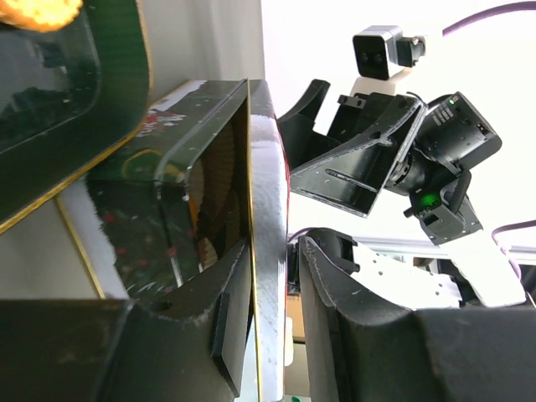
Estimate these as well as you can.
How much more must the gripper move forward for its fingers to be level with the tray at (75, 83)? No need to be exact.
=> 4 centimetres
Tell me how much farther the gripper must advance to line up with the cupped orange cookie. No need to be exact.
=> 3 centimetres
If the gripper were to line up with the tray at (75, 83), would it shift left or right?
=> Left
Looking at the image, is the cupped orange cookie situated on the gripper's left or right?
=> Left
